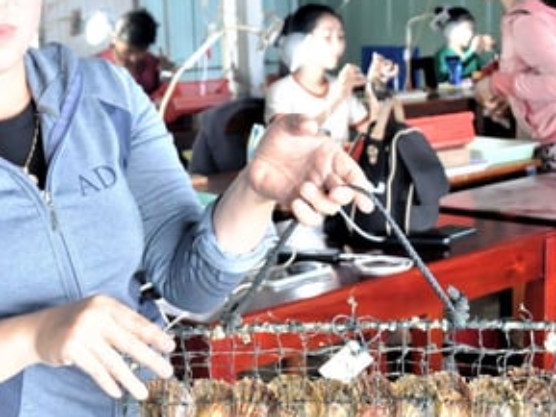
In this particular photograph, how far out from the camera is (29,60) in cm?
154

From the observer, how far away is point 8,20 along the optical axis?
138cm

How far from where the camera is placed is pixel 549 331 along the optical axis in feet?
4.36

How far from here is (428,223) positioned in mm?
2995

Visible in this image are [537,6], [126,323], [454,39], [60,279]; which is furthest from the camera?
[454,39]

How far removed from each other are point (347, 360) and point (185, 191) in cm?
36

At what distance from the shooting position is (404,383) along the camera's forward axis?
1.60m

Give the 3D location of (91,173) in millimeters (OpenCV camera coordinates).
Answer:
(-232, -43, 1479)

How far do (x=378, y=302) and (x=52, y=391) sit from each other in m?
1.34

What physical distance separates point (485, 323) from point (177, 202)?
1.74 feet

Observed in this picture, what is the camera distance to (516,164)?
4.75 m

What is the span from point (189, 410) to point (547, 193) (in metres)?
2.48

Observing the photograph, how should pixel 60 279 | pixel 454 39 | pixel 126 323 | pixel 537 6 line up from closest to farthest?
pixel 126 323 → pixel 60 279 → pixel 537 6 → pixel 454 39

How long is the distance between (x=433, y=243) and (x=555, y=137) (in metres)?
1.51

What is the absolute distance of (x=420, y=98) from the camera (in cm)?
741

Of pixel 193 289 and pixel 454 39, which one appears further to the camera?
pixel 454 39

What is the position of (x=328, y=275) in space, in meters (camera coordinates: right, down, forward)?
(0.12, 0.16, 2.77)

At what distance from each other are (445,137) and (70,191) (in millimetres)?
3380

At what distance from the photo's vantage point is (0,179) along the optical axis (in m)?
1.40

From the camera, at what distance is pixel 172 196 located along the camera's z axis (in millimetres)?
1608

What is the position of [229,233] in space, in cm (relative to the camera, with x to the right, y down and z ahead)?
(-6, 3, 147)

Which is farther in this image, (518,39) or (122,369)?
(518,39)

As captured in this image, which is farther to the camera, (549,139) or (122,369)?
(549,139)
